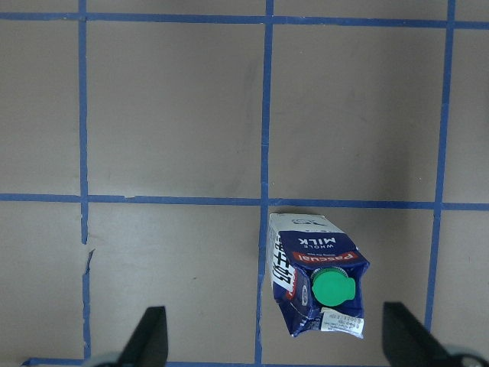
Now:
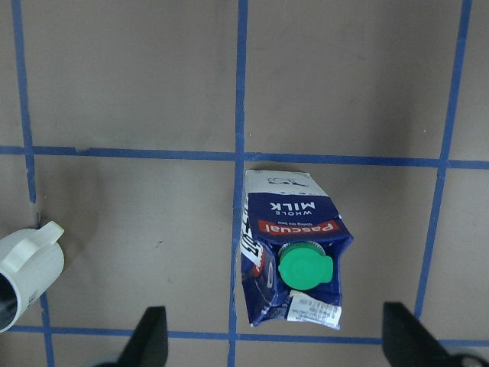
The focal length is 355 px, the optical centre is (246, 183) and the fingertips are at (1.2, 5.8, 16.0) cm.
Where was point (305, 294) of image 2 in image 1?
[333, 310]
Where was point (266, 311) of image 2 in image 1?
[303, 324]
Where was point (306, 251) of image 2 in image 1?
[333, 275]
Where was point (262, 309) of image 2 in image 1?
[300, 322]
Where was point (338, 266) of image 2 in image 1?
[359, 286]
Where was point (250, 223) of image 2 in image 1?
[284, 255]
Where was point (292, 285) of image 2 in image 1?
[323, 302]
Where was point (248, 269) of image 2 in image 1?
[281, 295]
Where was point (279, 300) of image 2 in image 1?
[313, 315]
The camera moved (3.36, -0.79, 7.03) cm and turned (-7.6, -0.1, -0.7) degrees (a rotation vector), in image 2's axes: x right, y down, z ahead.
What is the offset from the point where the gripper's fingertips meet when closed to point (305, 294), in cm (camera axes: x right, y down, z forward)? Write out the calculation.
Match in image 1: (333, 310)
Lens distortion: small
With the camera's turn undone = (333, 310) rotated by (7.6, 0.1, 0.7) degrees = (329, 260)
Shift in y = 260 − 294 = -34 px
Pixels from centre = 260 − 183 = 77 px
Depth = (focal length × move down − pixels from centre × move ahead) / shift = (355 × (-0.79) − 77 × 7.03) / (-34) = (-280.45 − 541.31) / (-34) = -821.76 / (-34) = 24.2 cm
Right of the camera = (x − centre x) × depth / focal length = (305 − 246) × 24.2 / 355 = 4.0 cm
Down from the camera = (y − centre y) × depth / focal length = (294 − 183) × 24.2 / 355 = 7.6 cm
Offset = (right, down, depth) − fingertips = (4.0, 7.6, 24.2) − (1.2, 5.8, 16.0) = (2.8, 1.8, 8.2) cm
Between the fingers? no
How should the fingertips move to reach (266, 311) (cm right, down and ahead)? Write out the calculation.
Match in image 1: (303, 324)
Lens distortion: small
With the camera's turn undone = (303, 324) rotated by (7.6, 0.1, 0.7) degrees = (300, 273)
Shift in y = 273 − 311 = -38 px
Pixels from centre = 273 − 183 = 90 px
Depth = (focal length × move down − pixels from centre × move ahead) / shift = (355 × (-0.79) − 90 × 7.03) / (-38) = (-280.45 − 632.7) / (-38) = -913.15 / (-38) = 24.0 cm
Right of the camera = (x − centre x) × depth / focal length = (266 − 246) × 24.0 / 355 = 1.4 cm
Down from the camera = (y − centre y) × depth / focal length = (311 − 183) × 24.0 / 355 = 8.7 cm
Offset = (right, down, depth) − fingertips = (1.4, 8.7, 24.0) − (1.2, 5.8, 16.0) = (0.2, 2.9, 8.0) cm
Between the fingers? no
